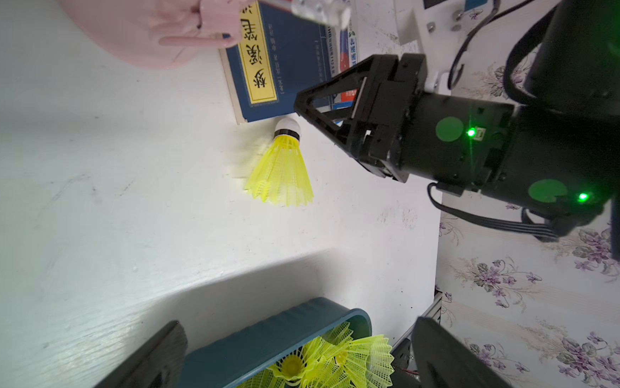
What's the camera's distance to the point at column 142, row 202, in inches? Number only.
6.7
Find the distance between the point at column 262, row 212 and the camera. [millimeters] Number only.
243
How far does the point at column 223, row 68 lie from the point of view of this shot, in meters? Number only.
0.199
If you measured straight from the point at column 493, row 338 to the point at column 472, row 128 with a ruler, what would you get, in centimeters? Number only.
72.9
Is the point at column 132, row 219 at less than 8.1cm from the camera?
No.
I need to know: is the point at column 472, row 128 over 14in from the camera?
No.
